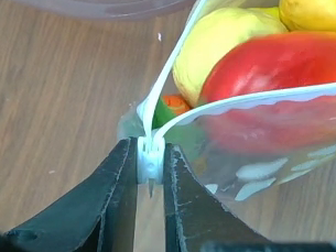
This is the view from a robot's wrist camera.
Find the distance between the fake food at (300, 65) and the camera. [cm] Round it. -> Around 18 centimeters
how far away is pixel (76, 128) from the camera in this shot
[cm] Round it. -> Around 44 centimeters
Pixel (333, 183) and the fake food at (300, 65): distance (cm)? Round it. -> Around 24 centimeters
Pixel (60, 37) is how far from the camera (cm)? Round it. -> Around 45 centimeters
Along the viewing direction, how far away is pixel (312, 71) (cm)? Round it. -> Around 18 centimeters
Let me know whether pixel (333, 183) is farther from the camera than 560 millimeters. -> No
